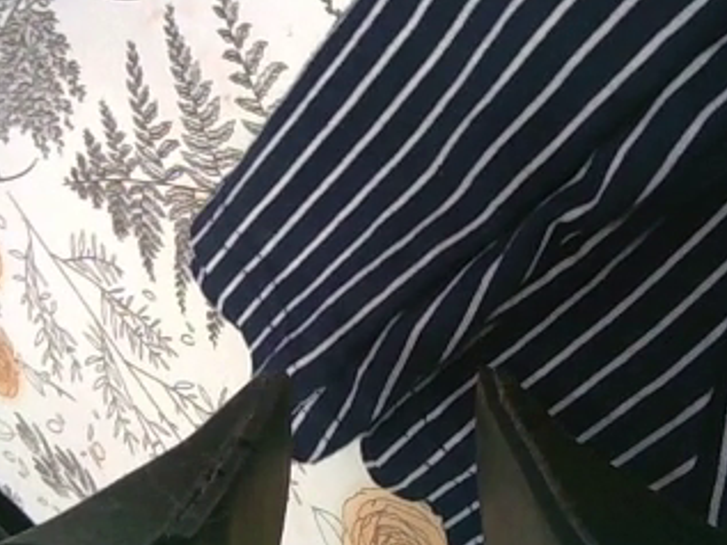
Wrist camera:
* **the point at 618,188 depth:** 12.7 centimetres
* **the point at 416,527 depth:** 20.7 centimetres
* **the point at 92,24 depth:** 22.5 centimetres
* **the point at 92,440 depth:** 28.9 centimetres
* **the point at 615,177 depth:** 12.6 centimetres
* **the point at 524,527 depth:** 9.6 centimetres
